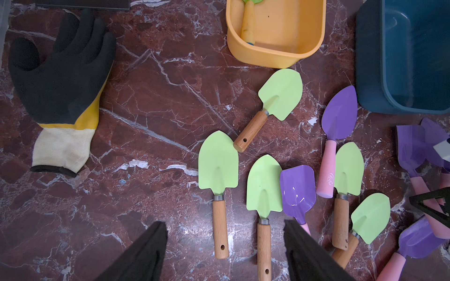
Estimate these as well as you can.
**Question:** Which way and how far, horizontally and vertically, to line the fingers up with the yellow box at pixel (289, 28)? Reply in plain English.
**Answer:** You'd go 13 centimetres to the right and 13 centimetres up.

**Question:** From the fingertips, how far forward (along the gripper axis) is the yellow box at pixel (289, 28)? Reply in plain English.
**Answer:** Looks like 32 centimetres.

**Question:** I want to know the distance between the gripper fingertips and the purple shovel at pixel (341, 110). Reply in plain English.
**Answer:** It measures 34 centimetres.

